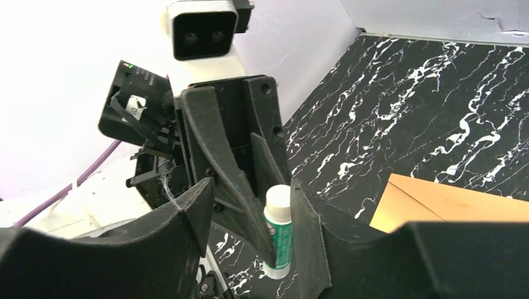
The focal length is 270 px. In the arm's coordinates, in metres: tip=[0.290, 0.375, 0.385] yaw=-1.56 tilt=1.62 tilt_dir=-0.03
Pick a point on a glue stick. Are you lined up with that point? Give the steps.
Glue stick: pixel (278, 218)
Going straight down, the gripper lands at: (264, 194)
Gap right in the picture ≈ 0.003 m
Gap up in the picture ≈ -0.013 m
Picture right, in the arm's axes = (cos(yaw), sin(yaw)) = (cos(-1.56), sin(-1.56)) = (0.011, -1.000)
Picture up, in the arm's axes = (-sin(yaw), cos(yaw)) = (1.000, 0.011)
Move = gap right × picture right + gap up × picture up = 0.003 × (0.011, -1.000) + (-0.013) × (1.000, 0.011) = (-0.013, -0.003) m
Target = tip + move = (0.290, 0.375) + (-0.013, -0.003) = (0.277, 0.372) m
Distance to move = √((-0.013)² + (-0.003)²) = 0.013 m
Lined up (within 0.02 m)? 0.013 < 0.02, so yes
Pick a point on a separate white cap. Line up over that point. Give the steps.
Separate white cap: pixel (278, 193)
Going straight down, the gripper lands at: (264, 194)
Gap right in the picture ≈ 0.007 m
Gap up in the picture ≈ -0.001 m
Picture right, in the arm's axes = (cos(yaw), sin(yaw)) = (cos(-1.56), sin(-1.56)) = (0.011, -1.000)
Picture up, in the arm's axes = (-sin(yaw), cos(yaw)) = (1.000, 0.011)
Move = gap right × picture right + gap up × picture up = 0.007 × (0.011, -1.000) + (-0.001) × (1.000, 0.011) = (-0.001, -0.007) m
Target = tip + move = (0.290, 0.375) + (-0.001, -0.007) = (0.289, 0.368) m
Distance to move = √((-0.001)² + (-0.007)²) = 0.007 m
Lined up before the move (within 0.02 m)? 0.007 < 0.02, so yes
